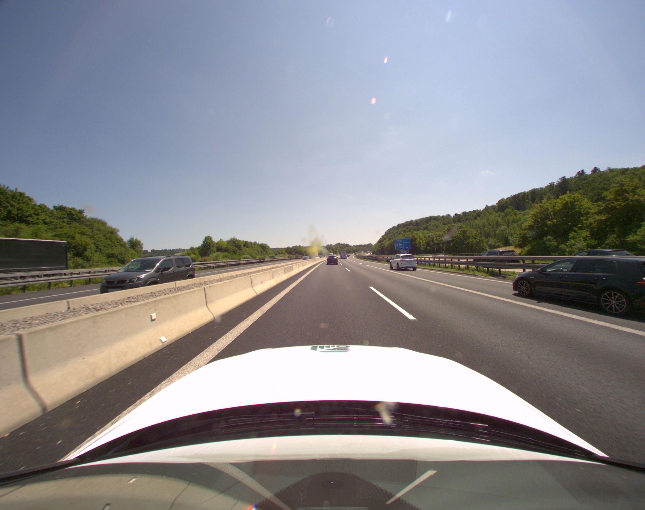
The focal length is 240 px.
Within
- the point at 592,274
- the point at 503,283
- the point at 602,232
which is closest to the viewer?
the point at 592,274

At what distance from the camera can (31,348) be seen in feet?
8.12

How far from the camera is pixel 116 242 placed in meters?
49.0

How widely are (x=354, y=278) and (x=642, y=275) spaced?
12.2 m

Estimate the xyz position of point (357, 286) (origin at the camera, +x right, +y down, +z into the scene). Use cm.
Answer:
(153, 159, 1187)

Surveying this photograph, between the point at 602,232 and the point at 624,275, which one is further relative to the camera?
the point at 602,232

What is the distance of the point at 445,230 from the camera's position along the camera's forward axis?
70.0 m

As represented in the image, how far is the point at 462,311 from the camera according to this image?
251 inches

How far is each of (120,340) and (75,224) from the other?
6222cm

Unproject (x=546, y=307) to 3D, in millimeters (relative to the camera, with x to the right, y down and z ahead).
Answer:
(6204, 1508, 6837)

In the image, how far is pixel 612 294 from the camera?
590 centimetres

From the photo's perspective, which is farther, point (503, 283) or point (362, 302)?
point (503, 283)

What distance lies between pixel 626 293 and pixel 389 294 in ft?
19.7

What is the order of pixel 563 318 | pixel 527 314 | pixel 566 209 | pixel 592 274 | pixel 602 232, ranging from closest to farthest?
pixel 563 318 < pixel 527 314 < pixel 592 274 < pixel 602 232 < pixel 566 209

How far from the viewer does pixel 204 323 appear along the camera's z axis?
17.9 feet

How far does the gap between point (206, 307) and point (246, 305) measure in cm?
179

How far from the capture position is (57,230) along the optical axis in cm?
3556

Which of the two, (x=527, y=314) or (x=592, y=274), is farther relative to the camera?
(x=592, y=274)

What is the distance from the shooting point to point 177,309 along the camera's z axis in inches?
191

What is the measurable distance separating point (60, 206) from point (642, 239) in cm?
8497

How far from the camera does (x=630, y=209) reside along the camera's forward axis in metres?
24.8

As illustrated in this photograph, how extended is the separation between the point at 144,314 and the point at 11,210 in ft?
176

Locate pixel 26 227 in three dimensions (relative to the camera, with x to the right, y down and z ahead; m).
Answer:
(-42.52, -3.59, 34.12)
